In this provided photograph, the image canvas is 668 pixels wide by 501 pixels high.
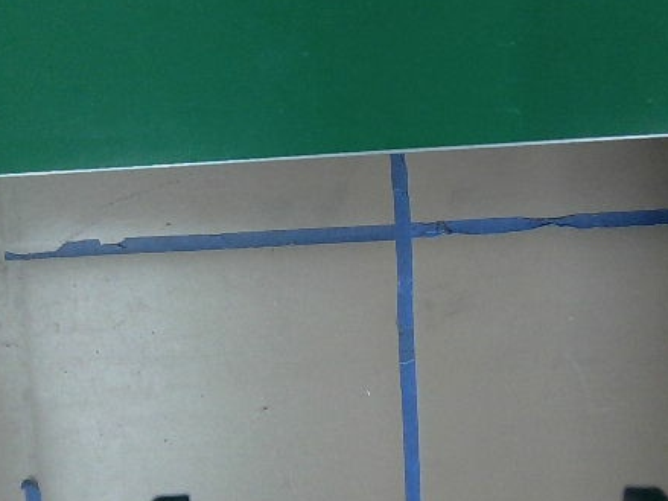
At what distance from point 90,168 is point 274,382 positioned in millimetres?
176

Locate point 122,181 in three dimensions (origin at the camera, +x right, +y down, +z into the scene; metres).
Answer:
(-0.131, -0.042, 0.440)

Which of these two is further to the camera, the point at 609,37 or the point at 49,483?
the point at 49,483

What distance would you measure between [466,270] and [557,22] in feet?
0.521

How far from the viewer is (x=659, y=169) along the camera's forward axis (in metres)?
0.436

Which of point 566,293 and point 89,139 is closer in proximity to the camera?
point 89,139

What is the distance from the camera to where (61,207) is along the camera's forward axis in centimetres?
44.2

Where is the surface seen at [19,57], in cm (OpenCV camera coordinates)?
(-16.2, -9.9, 36.6)

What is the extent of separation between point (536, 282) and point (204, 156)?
0.221 m

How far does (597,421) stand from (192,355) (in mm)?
265

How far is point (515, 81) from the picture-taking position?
361mm

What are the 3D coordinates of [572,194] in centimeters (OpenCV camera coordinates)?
(15.0, -3.5, 43.8)

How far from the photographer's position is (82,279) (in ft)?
1.464

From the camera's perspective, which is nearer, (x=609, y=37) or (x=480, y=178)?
(x=609, y=37)

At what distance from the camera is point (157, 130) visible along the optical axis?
1.205 feet

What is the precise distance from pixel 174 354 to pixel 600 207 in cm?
28.5

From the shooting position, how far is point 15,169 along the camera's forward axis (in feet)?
1.219

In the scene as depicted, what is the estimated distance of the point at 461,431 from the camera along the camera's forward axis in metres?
0.455

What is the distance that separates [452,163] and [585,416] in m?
0.186

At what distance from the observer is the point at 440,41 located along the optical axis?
1.180 ft

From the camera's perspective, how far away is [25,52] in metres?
0.365
